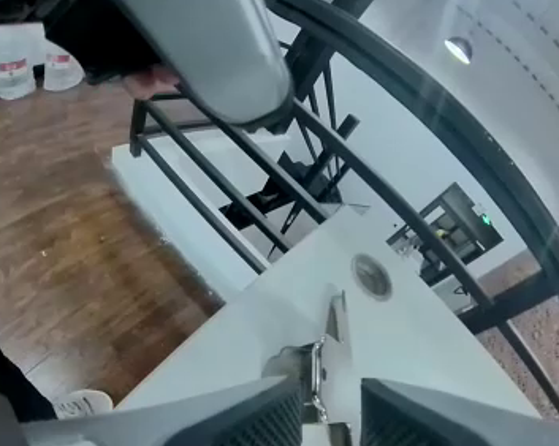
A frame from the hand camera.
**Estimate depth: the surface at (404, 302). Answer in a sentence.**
Seen from the camera, the surface at (404, 302) lies at a depth of 10.0 in.

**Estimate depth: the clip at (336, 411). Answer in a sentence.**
Seen from the camera, the clip at (336, 411) lies at a depth of 5.1 in.

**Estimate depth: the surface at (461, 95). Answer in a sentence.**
Seen from the camera, the surface at (461, 95) lies at a depth of 142.3 in.

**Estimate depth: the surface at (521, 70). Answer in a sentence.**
Seen from the camera, the surface at (521, 70) lies at a depth of 106.2 in.

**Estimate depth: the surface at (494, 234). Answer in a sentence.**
Seen from the camera, the surface at (494, 234) lies at a depth of 162.3 in.

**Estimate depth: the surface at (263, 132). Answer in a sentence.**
Seen from the camera, the surface at (263, 132) lies at a depth of 71.2 in.

